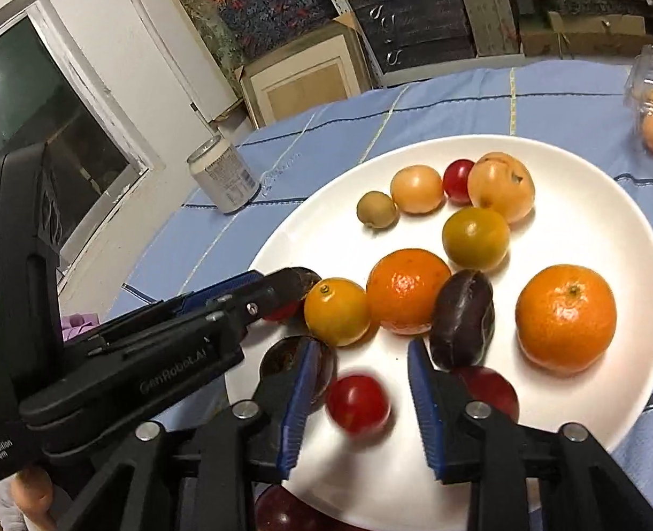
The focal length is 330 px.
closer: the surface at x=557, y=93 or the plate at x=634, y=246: The plate at x=634, y=246.
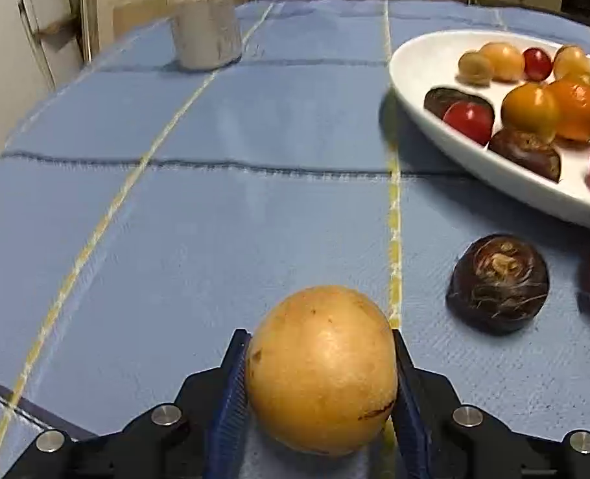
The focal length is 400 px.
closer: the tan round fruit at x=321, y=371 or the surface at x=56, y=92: The tan round fruit at x=321, y=371.
